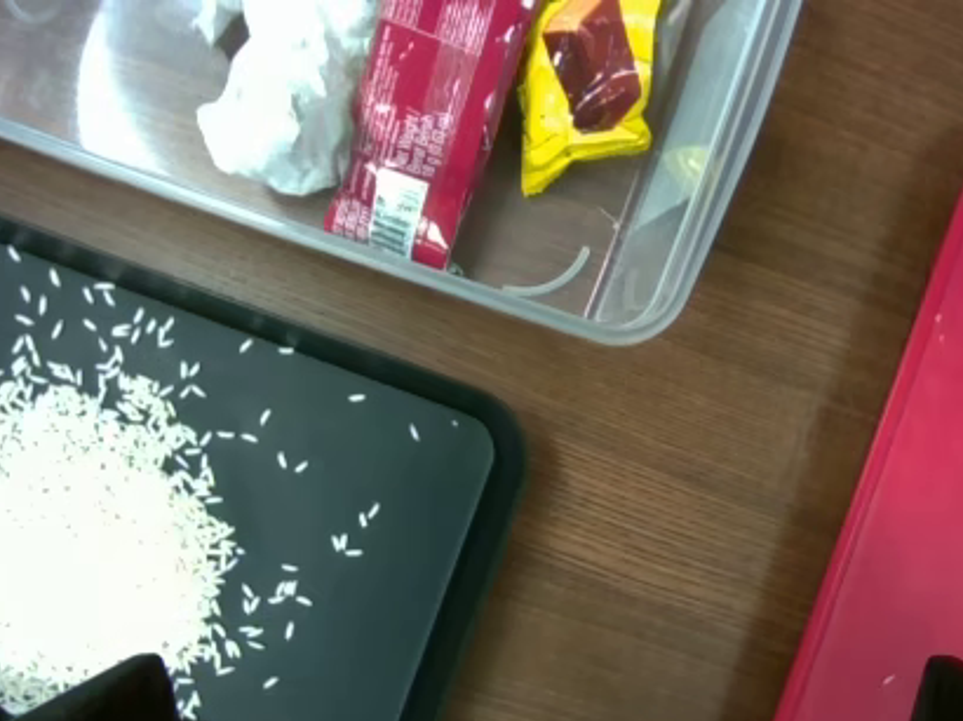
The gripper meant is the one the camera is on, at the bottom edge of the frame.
- fingers to the white tissue located at (275, 127) forward along the approach axis (meters): 0.184
- the yellow wrapper located at (583, 92) depth along approach from fingertips (meters): 0.218
- the red wrapper located at (447, 43) fingertip range (meters): 0.223
- the white tissue located at (275, 127) left-right relation to gripper: left
- gripper-frame in-plane fingertip move to the yellow wrapper located at (583, 92) (meters): 0.011 to the right, 0.059 up
